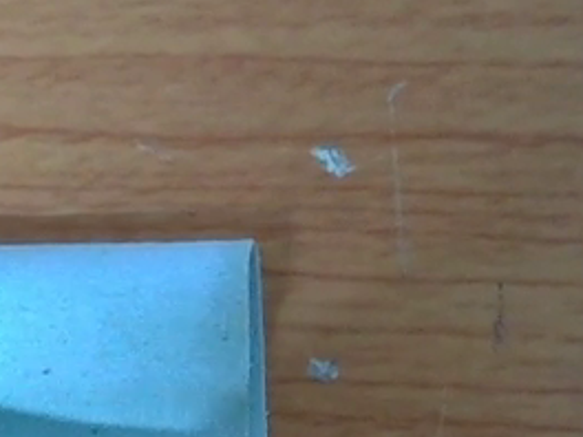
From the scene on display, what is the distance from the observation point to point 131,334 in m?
0.10

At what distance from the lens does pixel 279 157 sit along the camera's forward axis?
9.6 cm

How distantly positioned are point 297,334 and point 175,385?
0.050ft

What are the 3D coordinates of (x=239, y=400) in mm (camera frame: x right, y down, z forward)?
(-6, 21, 98)

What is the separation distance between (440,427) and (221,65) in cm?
4.6

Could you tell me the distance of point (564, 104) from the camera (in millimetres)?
94

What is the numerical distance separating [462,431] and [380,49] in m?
0.04

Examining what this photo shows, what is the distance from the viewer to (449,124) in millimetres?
95

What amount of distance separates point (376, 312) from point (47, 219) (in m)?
0.04

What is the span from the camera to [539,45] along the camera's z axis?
9.3 centimetres

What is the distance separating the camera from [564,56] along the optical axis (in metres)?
0.09

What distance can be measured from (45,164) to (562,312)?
5.9 cm

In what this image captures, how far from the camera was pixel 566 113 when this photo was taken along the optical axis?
0.307 feet

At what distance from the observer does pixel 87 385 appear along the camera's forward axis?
0.325 ft

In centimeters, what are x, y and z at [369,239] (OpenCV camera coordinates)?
(0.8, 0.2, 9.6)

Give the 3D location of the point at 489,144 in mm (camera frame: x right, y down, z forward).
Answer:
(20, -8, 94)

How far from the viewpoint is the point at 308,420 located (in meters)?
0.10
